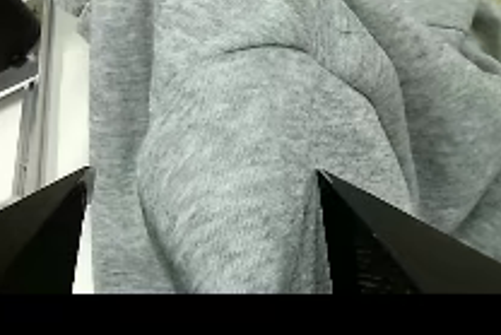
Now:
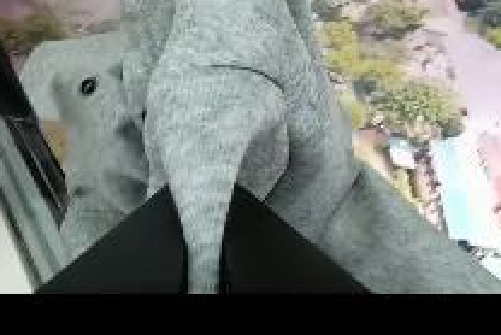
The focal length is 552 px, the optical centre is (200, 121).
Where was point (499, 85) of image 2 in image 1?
out of view
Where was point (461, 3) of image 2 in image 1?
out of view
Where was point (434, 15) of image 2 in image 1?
out of view
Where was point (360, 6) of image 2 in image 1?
out of view
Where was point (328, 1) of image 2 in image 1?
out of view
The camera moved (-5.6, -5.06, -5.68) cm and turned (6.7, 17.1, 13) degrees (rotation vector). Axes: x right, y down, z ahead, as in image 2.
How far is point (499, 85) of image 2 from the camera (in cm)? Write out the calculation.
In image 1: out of view, so can't triangulate
Estimated depth ≈ 47.3 cm
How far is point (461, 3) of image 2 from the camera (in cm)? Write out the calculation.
In image 1: out of view, so can't triangulate
Estimated depth ≈ 54.3 cm
